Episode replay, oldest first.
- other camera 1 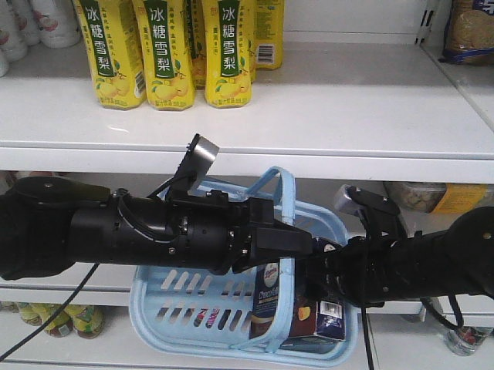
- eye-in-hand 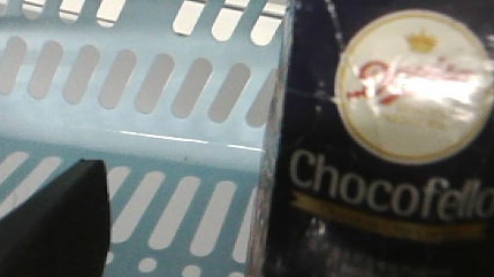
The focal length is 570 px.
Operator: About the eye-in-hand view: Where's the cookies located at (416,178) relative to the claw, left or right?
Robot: right
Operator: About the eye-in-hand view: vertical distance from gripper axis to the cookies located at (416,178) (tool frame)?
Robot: 2.6 cm up
